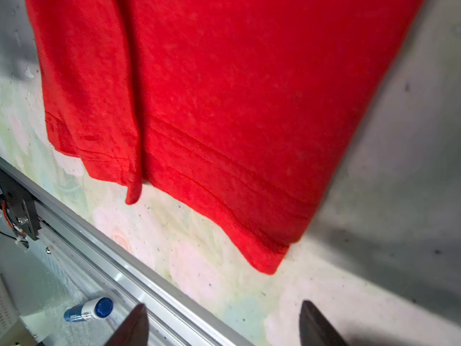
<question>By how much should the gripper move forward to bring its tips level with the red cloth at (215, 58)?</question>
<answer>Approximately 0.051 m.</answer>
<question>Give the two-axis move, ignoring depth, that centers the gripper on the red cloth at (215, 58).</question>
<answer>Jog 0.002 m left and 0.082 m up.</answer>
